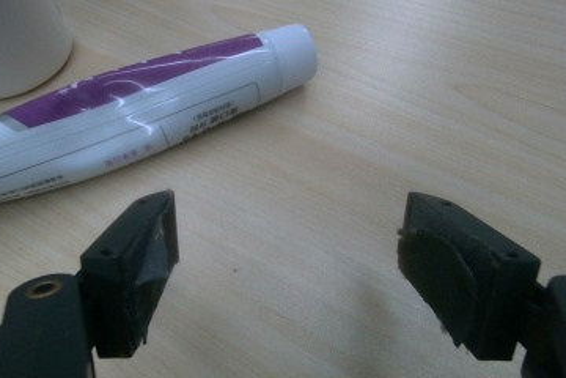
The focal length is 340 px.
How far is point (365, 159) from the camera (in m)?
0.15
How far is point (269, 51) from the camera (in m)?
0.14
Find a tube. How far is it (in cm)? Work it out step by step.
Position in the image: (129, 112)
Edge pixels: (100, 74), (130, 162)
Apparent size = √((130 − 100)² + (162 − 74)²) = 93 px
True size ≈ 3.7 cm
Distance from the camera = focal length × true size / apparent size = 340 × 3.7 / 93 = 13.5 cm
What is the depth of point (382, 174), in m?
0.15
